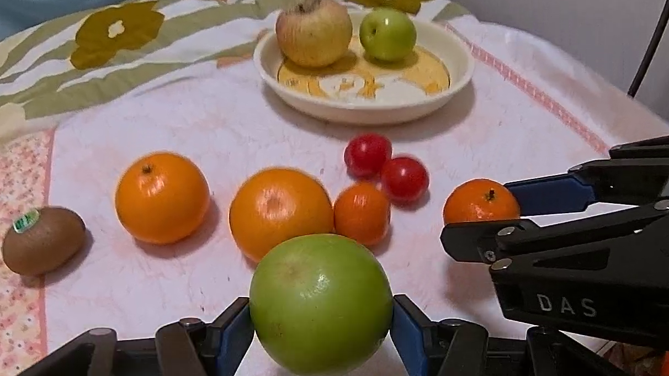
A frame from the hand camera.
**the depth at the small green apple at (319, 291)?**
The depth is 12.5 cm.

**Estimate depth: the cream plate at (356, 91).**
Its depth is about 35.0 cm.

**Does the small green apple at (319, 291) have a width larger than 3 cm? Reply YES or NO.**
YES.

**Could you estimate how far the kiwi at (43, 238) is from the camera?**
It's 22.1 cm away.

